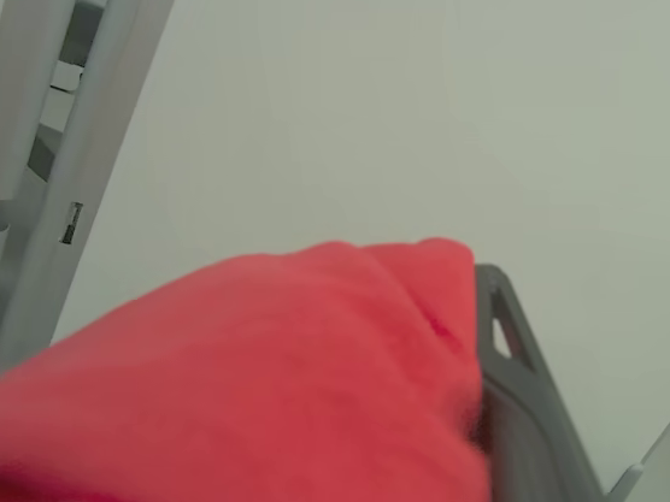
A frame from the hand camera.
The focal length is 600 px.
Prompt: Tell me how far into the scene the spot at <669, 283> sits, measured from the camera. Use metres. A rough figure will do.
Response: 0.77 metres

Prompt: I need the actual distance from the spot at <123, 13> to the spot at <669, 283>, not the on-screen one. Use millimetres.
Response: 732 millimetres

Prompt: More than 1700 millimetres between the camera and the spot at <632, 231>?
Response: No

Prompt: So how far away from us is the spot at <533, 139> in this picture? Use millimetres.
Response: 572 millimetres

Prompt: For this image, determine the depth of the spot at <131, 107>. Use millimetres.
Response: 457 millimetres

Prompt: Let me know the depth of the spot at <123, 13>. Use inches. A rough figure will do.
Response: 17 inches

